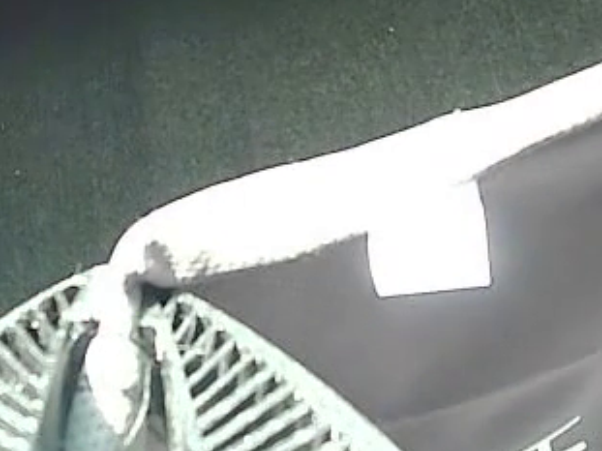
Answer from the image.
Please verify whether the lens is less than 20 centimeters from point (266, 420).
Yes.

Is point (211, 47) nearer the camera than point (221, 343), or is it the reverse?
Point (221, 343) is nearer the lens.

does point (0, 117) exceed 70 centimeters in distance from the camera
No.

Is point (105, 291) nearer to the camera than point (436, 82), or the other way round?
Point (105, 291), it seems.

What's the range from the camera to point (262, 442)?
Estimated at 9.5 centimeters.

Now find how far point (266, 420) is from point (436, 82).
They're about 20.1 centimeters apart.

